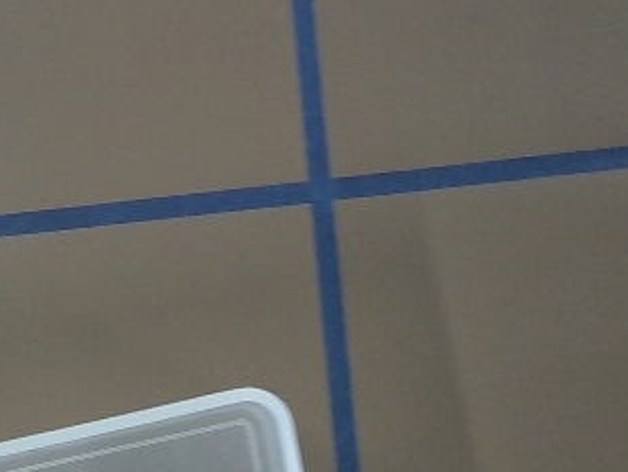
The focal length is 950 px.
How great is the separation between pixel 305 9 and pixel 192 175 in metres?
0.092

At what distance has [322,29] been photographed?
0.428 metres

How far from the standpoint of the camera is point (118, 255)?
41.0 cm

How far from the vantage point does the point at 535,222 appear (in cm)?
42.0

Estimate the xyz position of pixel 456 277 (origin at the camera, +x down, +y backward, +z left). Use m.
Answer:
(0.018, -0.416, -0.061)

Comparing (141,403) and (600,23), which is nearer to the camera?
(141,403)

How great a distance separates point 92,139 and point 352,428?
0.171m

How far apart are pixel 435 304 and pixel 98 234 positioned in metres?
0.150

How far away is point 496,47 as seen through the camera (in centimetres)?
43.0

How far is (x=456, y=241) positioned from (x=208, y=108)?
124 millimetres

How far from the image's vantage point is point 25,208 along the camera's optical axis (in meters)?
0.411

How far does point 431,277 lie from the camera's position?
0.415 m

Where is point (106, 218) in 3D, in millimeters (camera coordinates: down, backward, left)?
(-8, -412, 92)

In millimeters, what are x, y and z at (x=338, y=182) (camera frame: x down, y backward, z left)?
(-24, -419, -11)

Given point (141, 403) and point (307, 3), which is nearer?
point (141, 403)

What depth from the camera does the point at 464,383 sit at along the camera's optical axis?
41.0 cm

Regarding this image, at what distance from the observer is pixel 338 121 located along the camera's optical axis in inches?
16.65

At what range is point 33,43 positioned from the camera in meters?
0.422

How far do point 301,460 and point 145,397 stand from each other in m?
0.072

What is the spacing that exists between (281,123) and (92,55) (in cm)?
9.1
